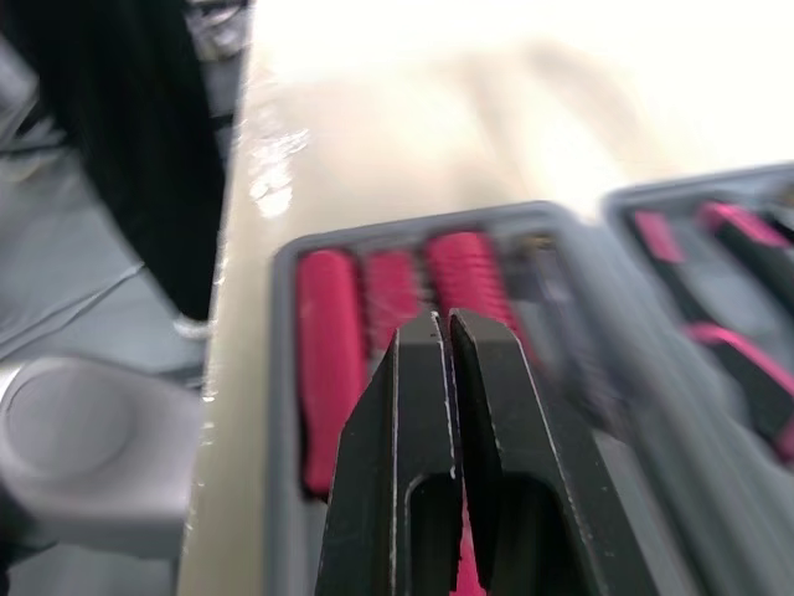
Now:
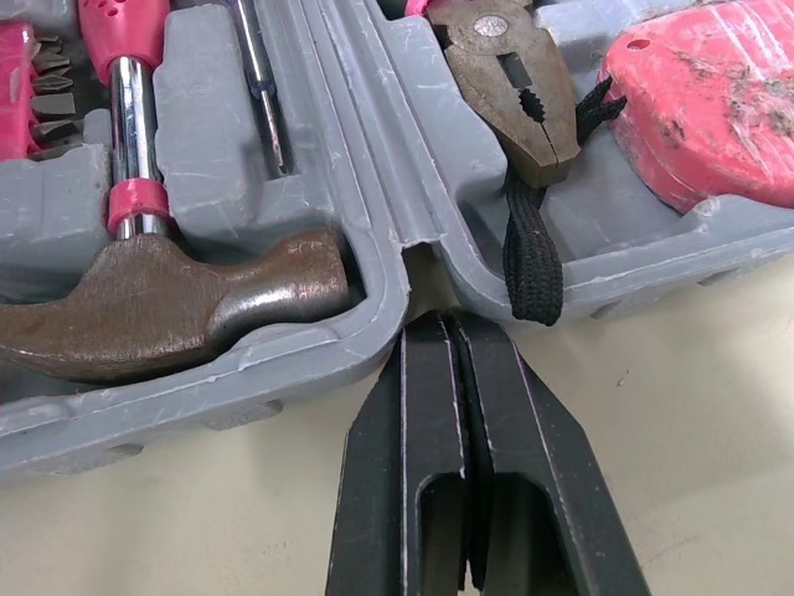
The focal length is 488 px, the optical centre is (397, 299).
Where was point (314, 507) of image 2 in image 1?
out of view
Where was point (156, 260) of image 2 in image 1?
out of view
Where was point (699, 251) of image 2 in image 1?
out of view
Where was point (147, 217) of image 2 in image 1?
out of view
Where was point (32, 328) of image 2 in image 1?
out of view
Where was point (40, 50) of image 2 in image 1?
hidden
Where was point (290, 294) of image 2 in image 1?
out of view
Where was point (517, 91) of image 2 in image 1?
out of view
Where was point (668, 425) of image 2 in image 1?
out of view
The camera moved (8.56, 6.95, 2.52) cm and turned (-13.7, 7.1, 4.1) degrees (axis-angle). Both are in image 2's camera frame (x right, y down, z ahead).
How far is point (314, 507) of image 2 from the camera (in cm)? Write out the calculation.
Match in image 1: out of view, so can't triangulate
Estimated depth: about 8.8 cm
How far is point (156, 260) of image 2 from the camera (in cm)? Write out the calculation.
Match in image 1: out of view, so can't triangulate
Estimated depth: about 9.0 cm
